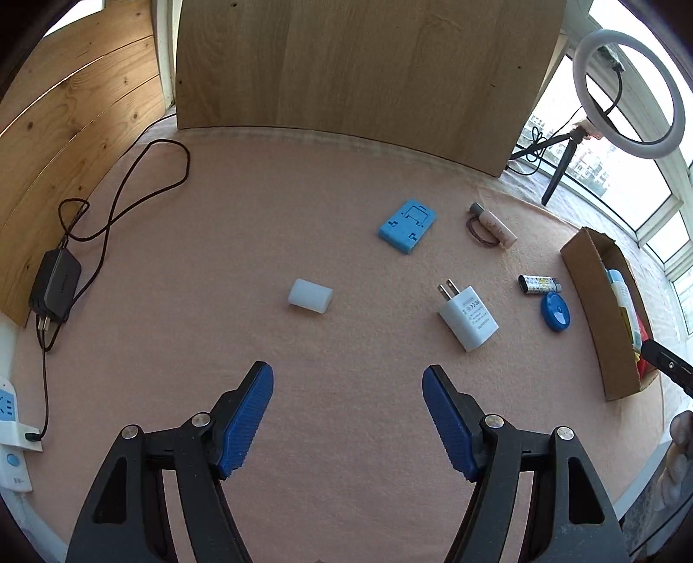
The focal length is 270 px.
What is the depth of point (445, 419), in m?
0.08
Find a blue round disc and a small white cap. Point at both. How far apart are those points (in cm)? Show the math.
Blue round disc: pixel (555, 311), depth ~ 24.2 cm
Small white cap: pixel (310, 296), depth ~ 19.8 cm
Difference in the image plane ~ 27.2 cm
Depth difference = 24.2 - 19.8 = 4.4 cm
Distance = sqrt(difference in the image plane**2 + depth difference**2) = sqrt(27.2**2 + 4.4**2) = 27.6 cm
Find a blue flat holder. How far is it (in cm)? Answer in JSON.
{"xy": [407, 225], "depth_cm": 25.9}
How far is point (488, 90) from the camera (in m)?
0.26
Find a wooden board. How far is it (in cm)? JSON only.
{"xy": [360, 65], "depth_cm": 25.6}
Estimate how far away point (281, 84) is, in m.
0.27
